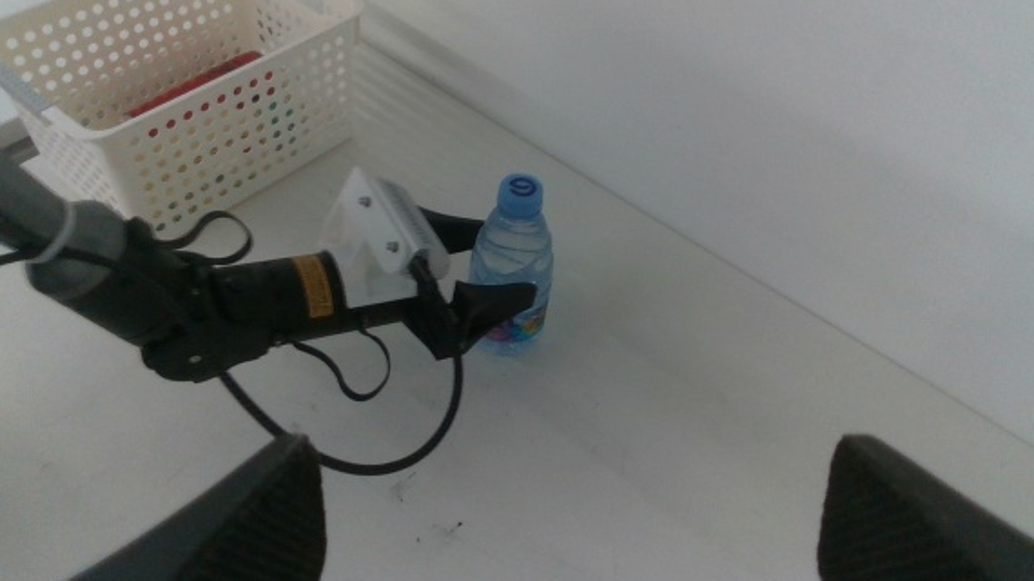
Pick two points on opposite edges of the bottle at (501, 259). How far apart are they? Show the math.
Real size ≈ 6.1 cm
Edge pixels: (470, 256), (553, 264)
Size in pixels = sqrt((553 - 470)^2 + (264 - 256)^2) = 83 px
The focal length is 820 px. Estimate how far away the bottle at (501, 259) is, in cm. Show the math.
Depth = focal length * real size / size in pixels = 820 * 6.1 / 83 = 60.3 cm
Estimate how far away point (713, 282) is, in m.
0.773
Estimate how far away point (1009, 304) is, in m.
0.614
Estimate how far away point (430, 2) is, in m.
0.835
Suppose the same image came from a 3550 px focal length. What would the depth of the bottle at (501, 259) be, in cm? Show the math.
Depth = focal length * real size / size in pixels = 3550 * 6.1 / 83 = 260.9 cm
